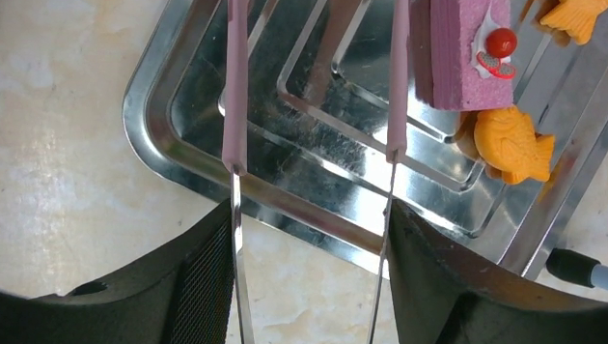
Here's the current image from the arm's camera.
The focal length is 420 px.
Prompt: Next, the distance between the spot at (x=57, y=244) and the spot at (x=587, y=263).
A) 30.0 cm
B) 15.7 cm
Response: A

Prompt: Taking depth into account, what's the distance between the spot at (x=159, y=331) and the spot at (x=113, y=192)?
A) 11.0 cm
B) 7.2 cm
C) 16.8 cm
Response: C

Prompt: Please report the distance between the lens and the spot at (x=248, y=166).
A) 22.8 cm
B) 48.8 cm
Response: A

